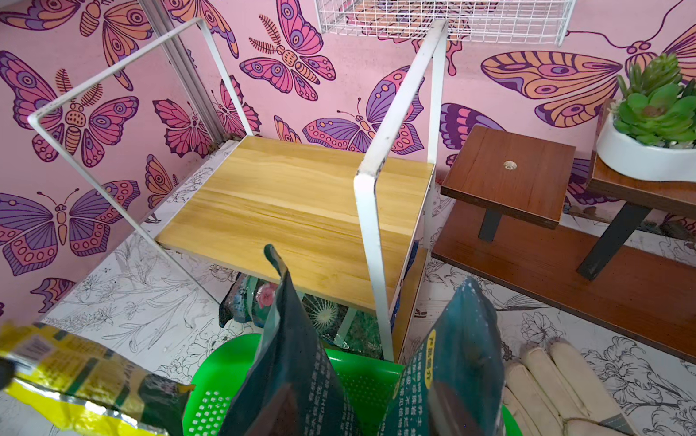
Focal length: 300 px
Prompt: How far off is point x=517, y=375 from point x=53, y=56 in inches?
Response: 35.8

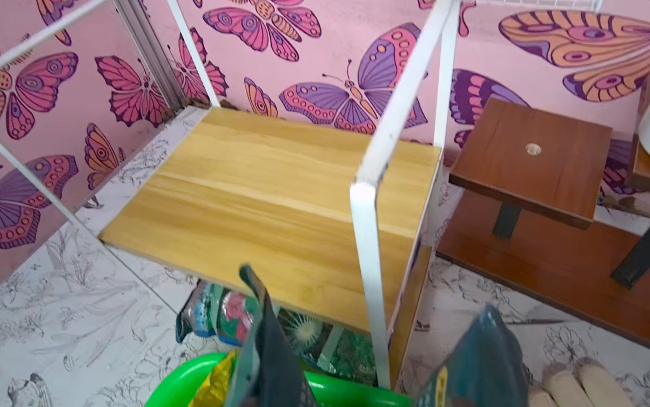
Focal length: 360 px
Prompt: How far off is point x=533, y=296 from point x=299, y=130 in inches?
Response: 14.4

